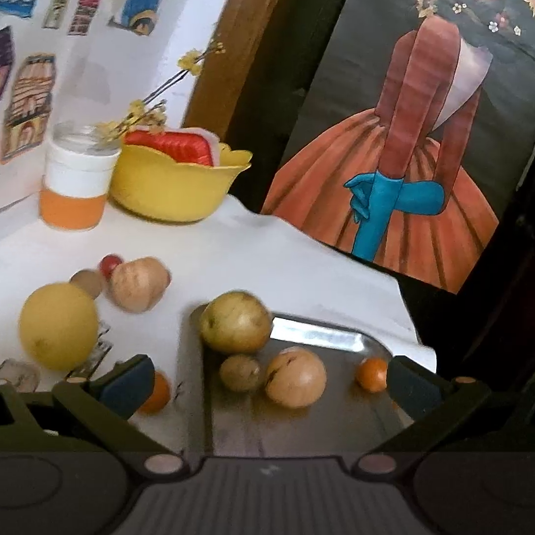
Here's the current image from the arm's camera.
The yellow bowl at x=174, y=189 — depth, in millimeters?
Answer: 411 mm.
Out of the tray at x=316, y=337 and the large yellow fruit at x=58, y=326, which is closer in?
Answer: The large yellow fruit.
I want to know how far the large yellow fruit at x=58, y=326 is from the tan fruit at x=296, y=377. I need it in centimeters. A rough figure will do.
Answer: 16 cm.
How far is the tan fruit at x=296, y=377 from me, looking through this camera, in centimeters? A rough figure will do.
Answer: 25 cm.
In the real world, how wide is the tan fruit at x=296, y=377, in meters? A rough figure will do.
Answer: 0.05 m.
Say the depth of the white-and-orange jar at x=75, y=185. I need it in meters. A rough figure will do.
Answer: 0.33 m.
